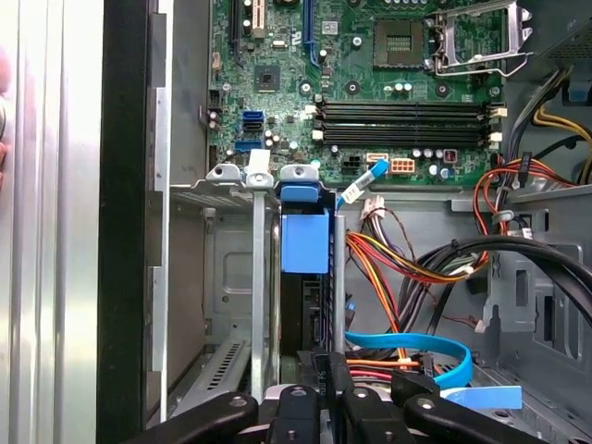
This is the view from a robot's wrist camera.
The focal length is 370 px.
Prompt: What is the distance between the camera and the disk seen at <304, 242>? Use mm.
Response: 165 millimetres.

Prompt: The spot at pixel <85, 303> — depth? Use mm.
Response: 326 millimetres.

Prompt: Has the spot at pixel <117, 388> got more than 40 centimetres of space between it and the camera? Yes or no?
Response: No.

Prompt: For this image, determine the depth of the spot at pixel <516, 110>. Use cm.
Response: 31.2 centimetres.

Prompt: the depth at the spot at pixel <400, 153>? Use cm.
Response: 30.3 centimetres.

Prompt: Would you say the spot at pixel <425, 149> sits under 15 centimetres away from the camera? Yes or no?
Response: No.

